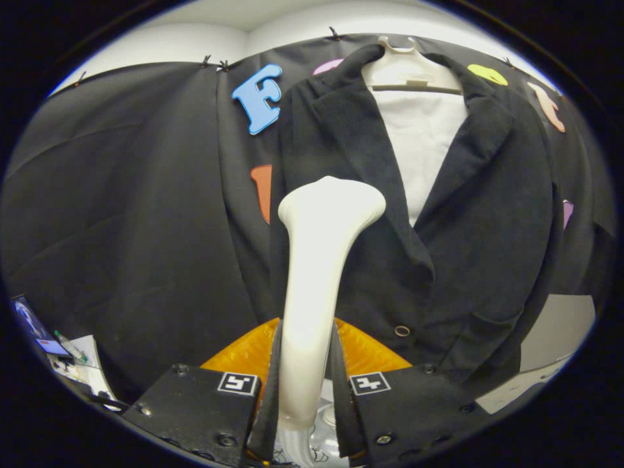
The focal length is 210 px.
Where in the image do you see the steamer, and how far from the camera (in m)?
(317, 273), 0.127 m

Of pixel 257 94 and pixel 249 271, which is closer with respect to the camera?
pixel 257 94

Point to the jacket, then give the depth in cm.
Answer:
(472, 247), 17.5 cm

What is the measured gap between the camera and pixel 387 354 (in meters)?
0.09

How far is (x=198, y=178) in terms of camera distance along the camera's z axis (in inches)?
28.40

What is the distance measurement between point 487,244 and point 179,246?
2.855 ft

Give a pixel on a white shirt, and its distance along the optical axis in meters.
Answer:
(420, 149), 0.182 meters

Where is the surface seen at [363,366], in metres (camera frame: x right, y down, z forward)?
(0.025, 0.073, 0.079)

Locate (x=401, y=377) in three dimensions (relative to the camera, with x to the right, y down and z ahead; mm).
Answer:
(37, 68, 60)

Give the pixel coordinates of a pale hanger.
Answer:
(408, 68)

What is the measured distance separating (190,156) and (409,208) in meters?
0.81

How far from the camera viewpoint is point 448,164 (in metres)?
0.17

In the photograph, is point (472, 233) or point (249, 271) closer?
point (472, 233)

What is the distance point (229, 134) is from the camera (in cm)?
76.2

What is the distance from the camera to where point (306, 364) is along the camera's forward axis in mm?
99

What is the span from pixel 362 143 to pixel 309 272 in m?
0.17

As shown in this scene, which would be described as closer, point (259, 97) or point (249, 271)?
point (259, 97)

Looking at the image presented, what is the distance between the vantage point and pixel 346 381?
6.6 cm

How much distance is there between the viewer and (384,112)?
0.626 ft

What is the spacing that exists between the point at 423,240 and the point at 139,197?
32.11 inches

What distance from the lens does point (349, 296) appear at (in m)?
0.27
